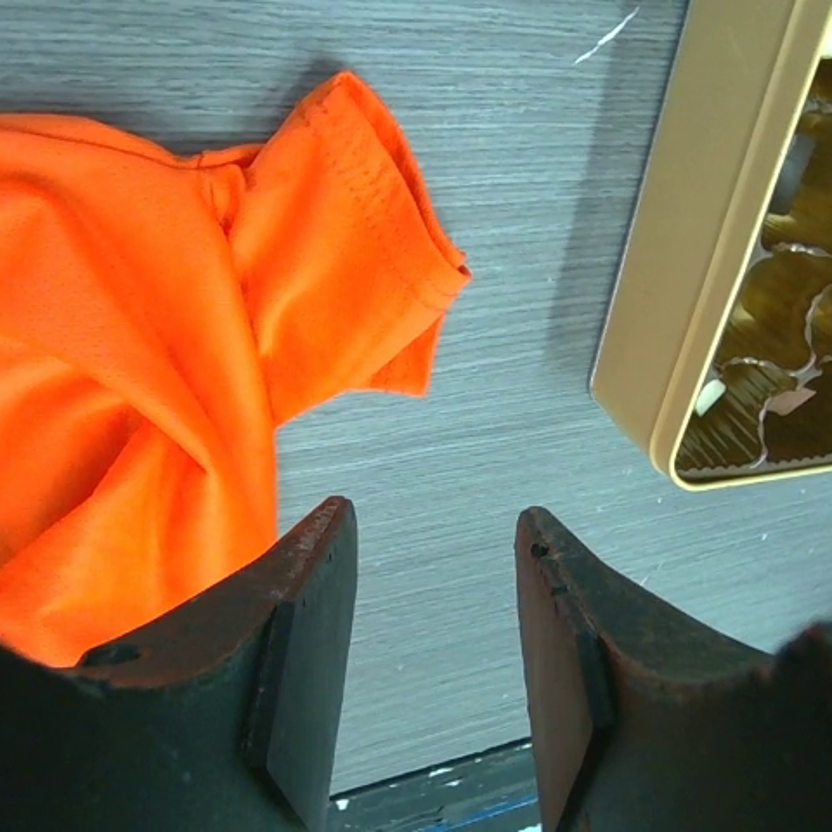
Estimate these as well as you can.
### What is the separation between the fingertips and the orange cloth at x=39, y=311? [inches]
Around 4.7 inches

